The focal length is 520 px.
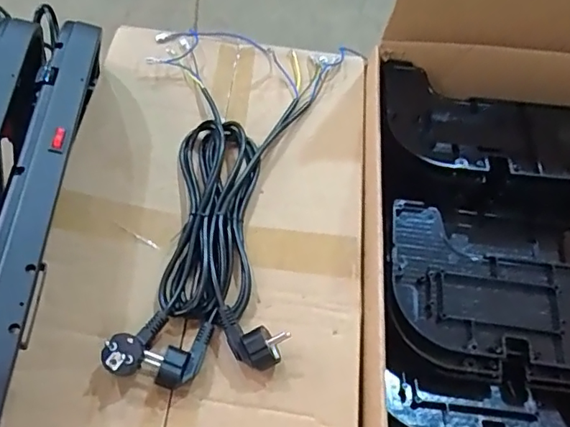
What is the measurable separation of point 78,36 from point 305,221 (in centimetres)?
31.9

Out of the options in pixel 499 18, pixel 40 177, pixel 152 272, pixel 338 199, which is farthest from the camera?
pixel 499 18

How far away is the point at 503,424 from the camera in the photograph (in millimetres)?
564

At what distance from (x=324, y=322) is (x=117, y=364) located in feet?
0.67

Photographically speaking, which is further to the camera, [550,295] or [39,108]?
[550,295]

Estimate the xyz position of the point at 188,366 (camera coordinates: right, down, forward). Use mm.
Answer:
(-88, 139, 470)

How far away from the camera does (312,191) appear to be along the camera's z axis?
0.60 m

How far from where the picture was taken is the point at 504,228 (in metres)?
0.71

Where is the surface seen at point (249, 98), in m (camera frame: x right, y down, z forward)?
(-0.046, -0.147, 0.668)

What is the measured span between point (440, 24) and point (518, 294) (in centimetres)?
34.3

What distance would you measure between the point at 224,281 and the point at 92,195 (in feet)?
0.61

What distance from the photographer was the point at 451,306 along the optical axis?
59.3 cm

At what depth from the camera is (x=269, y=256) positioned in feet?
1.87

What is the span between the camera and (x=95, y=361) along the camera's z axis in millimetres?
477

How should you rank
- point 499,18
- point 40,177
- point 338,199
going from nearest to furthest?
point 40,177, point 338,199, point 499,18

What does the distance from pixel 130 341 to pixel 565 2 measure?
0.64m

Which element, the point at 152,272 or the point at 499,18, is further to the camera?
the point at 499,18

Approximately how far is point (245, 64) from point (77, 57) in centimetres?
23.6

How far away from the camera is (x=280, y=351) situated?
50.5 centimetres

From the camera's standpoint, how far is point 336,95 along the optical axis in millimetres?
677

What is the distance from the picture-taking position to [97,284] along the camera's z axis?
52.1 cm

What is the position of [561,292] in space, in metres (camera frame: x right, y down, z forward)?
(0.294, 0.084, 0.607)

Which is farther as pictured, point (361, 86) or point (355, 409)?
point (361, 86)
